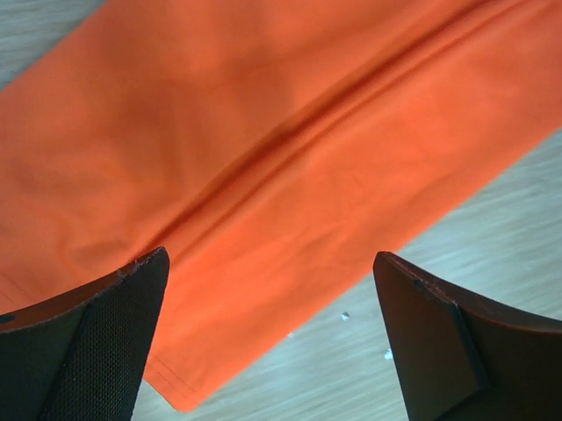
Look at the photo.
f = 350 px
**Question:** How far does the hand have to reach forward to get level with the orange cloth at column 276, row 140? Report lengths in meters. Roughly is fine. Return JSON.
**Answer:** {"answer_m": 0.08}

